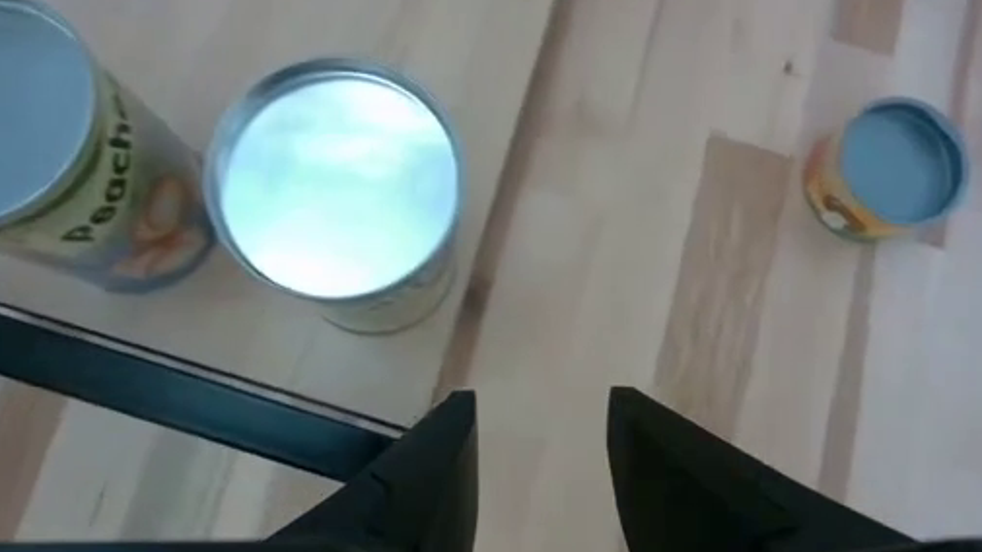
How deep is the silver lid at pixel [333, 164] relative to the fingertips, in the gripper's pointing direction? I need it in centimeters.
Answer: Approximately 7.6cm.
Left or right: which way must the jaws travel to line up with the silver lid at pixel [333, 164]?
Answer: Left, as far as I can tell.
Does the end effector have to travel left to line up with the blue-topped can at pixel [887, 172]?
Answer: No
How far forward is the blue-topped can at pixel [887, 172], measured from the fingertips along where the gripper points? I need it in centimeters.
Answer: 21.2cm from the fingertips.
